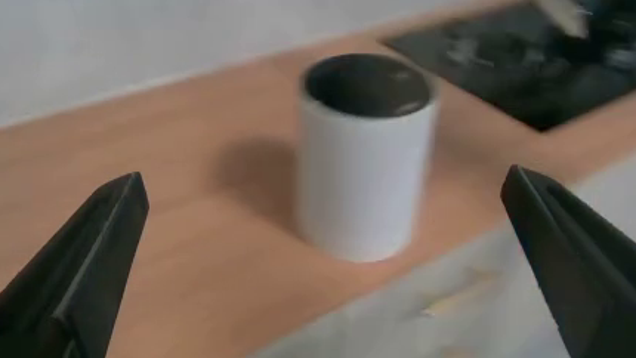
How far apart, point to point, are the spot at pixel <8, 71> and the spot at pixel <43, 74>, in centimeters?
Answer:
Straight line: 5.1 centimeters.
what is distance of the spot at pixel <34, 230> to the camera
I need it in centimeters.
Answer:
It's 56.6 centimeters away.
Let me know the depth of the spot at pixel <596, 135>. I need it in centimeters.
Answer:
Depth: 81.7 centimeters.
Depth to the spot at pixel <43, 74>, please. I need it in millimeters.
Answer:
It's roughly 764 millimeters from the lens.
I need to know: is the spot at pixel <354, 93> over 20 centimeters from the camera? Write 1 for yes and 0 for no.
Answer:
1
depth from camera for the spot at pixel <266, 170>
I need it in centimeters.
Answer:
Somewhere near 67.4 centimeters.
